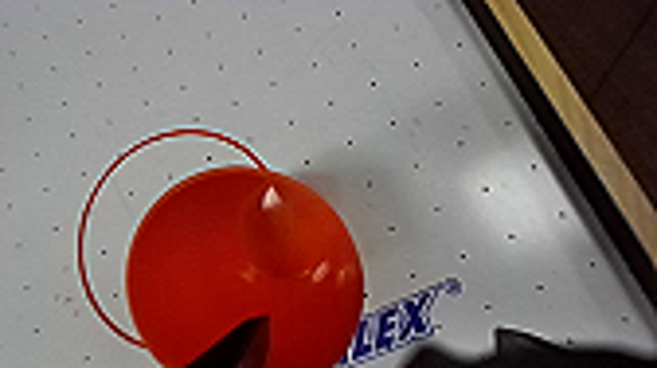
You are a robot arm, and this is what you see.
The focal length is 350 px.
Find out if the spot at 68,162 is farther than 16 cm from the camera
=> yes
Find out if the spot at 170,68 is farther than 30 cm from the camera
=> no
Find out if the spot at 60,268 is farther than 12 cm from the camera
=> yes
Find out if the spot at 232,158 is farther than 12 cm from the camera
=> yes
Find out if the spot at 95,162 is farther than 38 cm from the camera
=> no
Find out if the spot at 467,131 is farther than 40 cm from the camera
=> no
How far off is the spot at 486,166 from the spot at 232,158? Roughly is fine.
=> 14 cm
